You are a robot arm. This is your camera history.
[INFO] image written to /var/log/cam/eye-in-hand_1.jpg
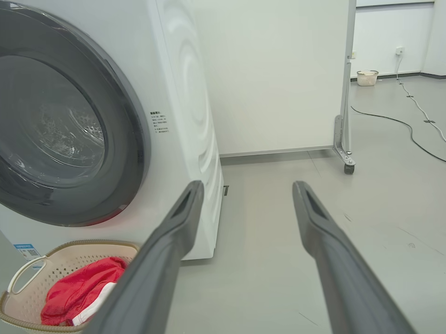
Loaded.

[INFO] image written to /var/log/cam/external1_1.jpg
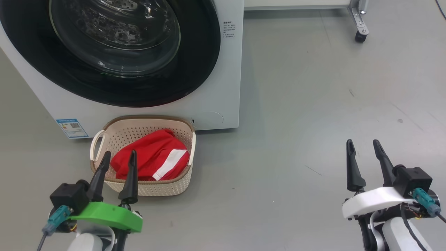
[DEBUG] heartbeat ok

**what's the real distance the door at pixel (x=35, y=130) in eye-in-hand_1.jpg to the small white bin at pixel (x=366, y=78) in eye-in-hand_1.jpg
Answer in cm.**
Approximately 317.0 cm

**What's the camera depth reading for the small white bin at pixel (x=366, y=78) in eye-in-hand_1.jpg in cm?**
Approximately 266.5 cm

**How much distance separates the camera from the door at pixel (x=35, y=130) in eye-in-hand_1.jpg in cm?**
Approximately 57.1 cm

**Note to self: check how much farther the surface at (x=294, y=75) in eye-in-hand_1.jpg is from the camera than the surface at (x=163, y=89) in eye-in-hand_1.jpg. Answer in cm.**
Approximately 57.0 cm

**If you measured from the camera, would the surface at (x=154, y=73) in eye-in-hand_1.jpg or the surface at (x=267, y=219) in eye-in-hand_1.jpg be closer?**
The surface at (x=154, y=73) in eye-in-hand_1.jpg

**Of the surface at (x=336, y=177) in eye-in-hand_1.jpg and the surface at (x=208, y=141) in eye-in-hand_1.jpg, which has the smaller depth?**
The surface at (x=208, y=141) in eye-in-hand_1.jpg

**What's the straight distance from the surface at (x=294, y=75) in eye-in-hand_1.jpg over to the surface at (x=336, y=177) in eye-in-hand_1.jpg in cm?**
Approximately 52.3 cm

